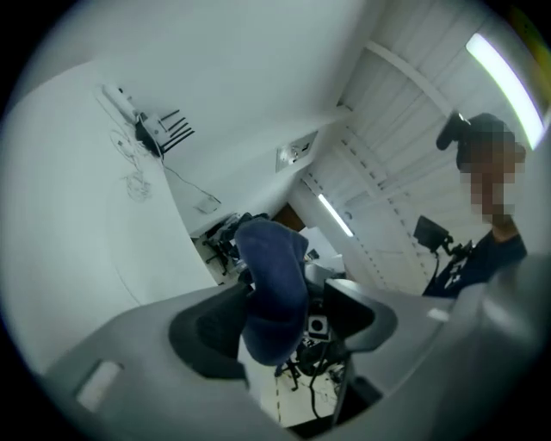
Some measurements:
- Tell me if the cloth @ [274, 293] is farther away than the spot at pixel [398, 212].
- no
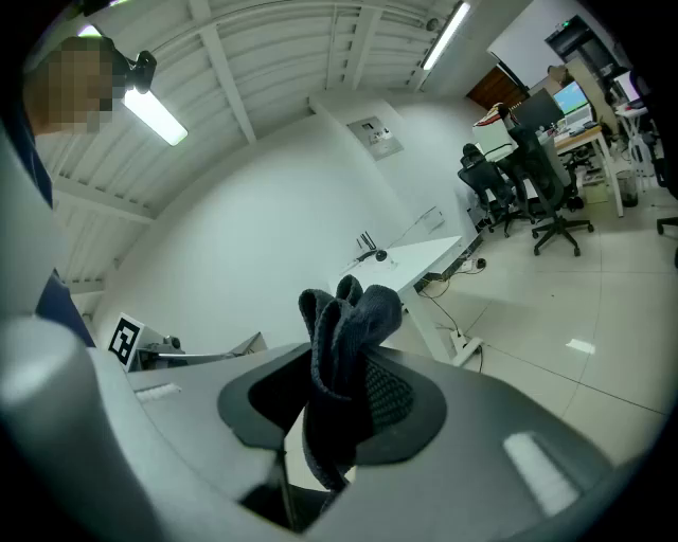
- Tell me if the spot at pixel [361, 145] is farther away than the bunched dark blue cloth @ [344, 340].
- yes
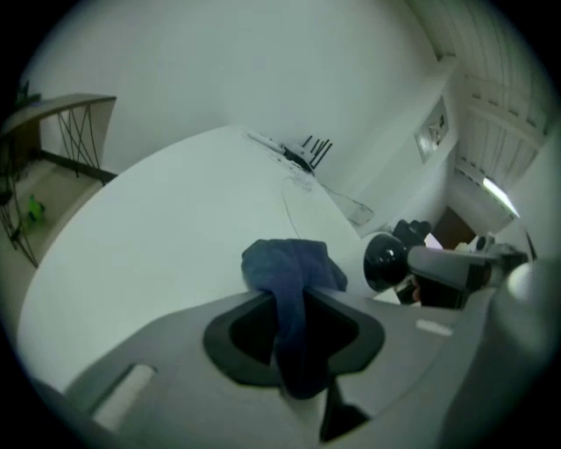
- Tell me if the dark blue cloth @ [292, 270] is farther away than the spot at pixel [166, 205].
- no
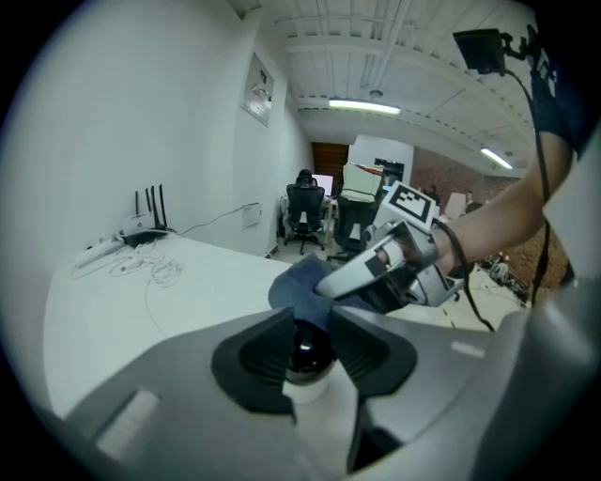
- Tell me if the spot at pixel [292, 210] is farther away than the spot at pixel [238, 276].
- yes
